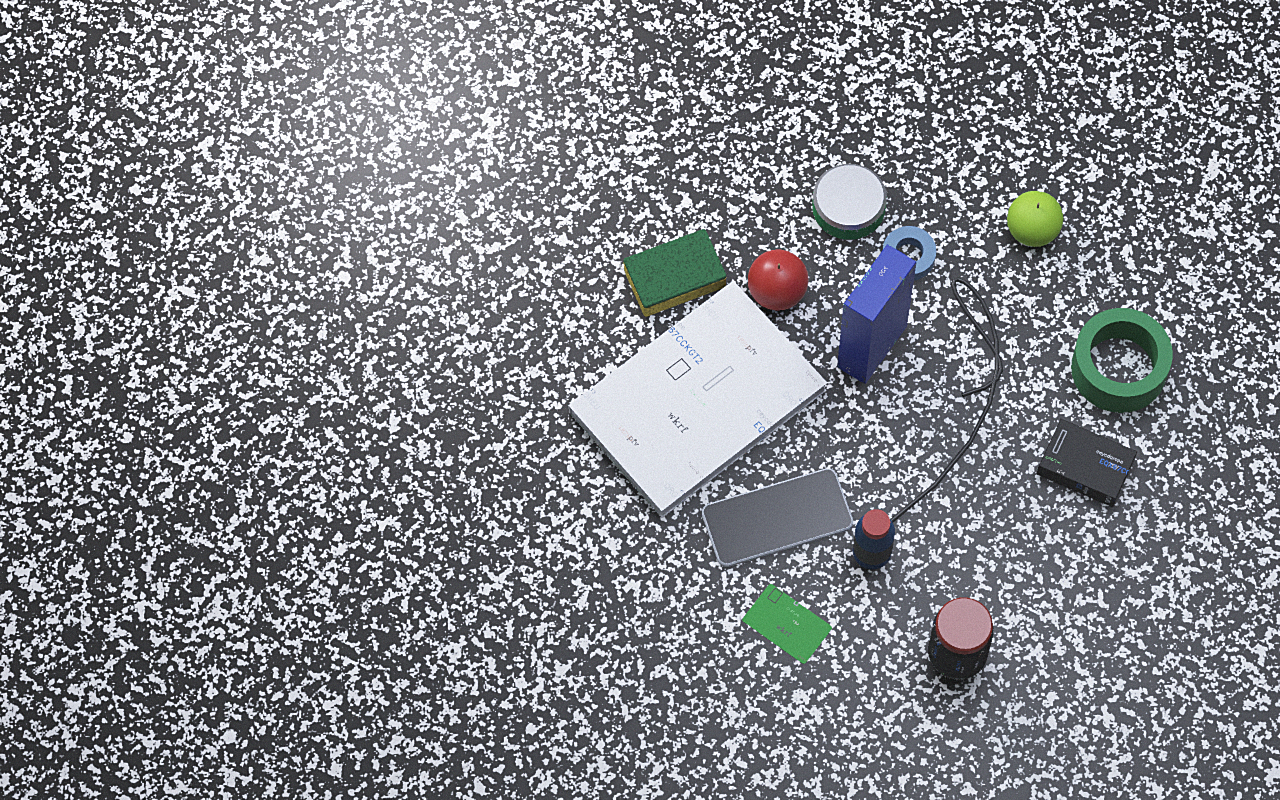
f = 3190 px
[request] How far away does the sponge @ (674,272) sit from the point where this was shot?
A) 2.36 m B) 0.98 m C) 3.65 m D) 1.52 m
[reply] C)
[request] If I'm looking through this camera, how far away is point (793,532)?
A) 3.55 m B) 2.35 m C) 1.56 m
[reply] A)
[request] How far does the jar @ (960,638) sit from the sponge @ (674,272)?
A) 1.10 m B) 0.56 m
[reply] B)
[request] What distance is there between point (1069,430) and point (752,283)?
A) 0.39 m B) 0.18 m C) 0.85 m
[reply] A)
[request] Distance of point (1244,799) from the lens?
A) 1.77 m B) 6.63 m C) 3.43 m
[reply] C)
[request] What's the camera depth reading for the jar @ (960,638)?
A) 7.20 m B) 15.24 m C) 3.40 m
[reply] C)
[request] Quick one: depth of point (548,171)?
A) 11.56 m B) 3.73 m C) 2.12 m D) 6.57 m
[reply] B)
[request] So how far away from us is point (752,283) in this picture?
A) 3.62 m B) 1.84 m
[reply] A)
